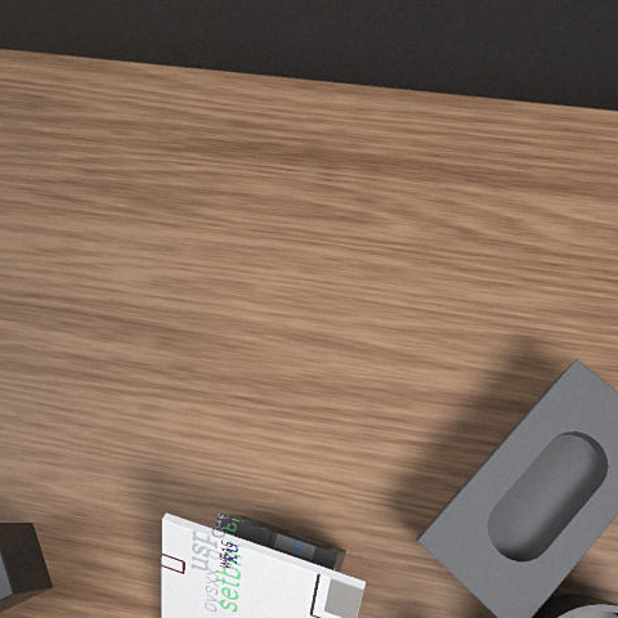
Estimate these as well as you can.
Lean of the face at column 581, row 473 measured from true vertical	90 degrees
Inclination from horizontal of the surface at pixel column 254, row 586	48 degrees
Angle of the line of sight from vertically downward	18 degrees
